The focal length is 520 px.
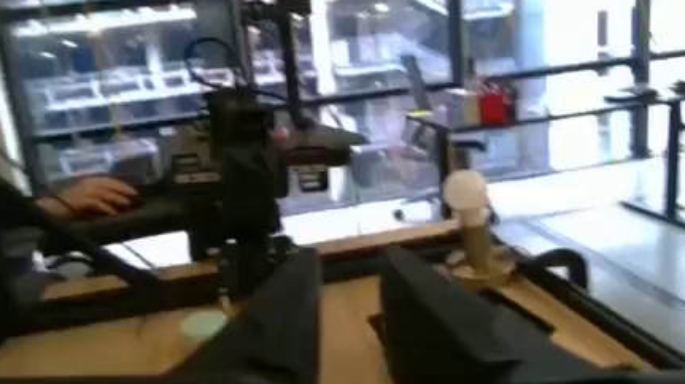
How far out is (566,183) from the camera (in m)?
3.870

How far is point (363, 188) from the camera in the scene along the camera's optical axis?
368.9 cm

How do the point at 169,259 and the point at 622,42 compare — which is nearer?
the point at 169,259

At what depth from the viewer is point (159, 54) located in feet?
10.576

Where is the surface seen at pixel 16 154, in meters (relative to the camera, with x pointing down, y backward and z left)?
(-0.242, -3.191, 2.125)

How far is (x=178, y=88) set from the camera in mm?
3291

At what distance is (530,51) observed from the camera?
3809mm

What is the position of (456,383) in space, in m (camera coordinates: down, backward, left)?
(0.025, -0.069, -0.015)

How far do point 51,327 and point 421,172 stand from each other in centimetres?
319.0

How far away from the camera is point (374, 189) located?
12.148 feet

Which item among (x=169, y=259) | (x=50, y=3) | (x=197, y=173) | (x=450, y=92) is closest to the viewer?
(x=197, y=173)

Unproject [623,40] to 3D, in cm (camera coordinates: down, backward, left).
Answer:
(-113.0, -388.9, -208.6)

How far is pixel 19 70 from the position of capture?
310.4 centimetres

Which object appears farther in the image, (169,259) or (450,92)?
(450,92)

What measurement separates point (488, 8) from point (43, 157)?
3236 mm

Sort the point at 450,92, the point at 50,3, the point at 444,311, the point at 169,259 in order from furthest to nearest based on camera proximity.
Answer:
the point at 50,3 > the point at 450,92 > the point at 169,259 > the point at 444,311

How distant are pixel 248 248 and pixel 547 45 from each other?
3657 millimetres

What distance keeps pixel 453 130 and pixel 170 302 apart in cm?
205.0

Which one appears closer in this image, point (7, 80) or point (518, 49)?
point (7, 80)

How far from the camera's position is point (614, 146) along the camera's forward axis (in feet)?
12.961

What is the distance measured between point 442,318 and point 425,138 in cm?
315.2

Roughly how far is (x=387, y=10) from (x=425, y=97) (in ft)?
2.203

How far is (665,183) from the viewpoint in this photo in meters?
3.152
